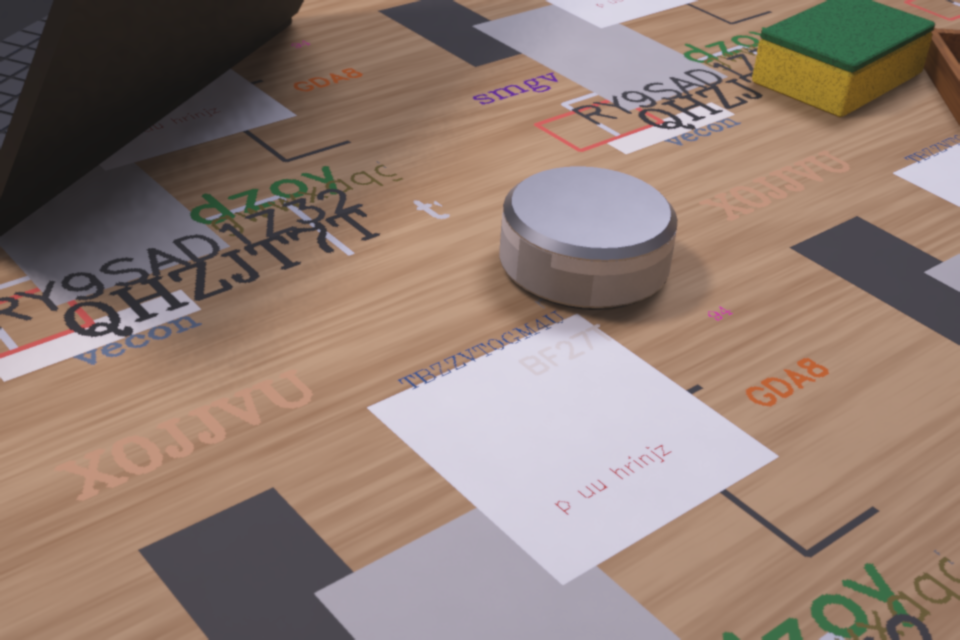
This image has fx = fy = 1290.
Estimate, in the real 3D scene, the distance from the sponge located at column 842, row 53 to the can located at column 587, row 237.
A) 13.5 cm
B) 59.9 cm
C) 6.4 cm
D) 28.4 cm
D
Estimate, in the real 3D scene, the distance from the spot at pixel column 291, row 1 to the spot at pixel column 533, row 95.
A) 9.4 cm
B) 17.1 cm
B
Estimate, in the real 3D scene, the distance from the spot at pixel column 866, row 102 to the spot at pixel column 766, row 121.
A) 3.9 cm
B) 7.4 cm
B
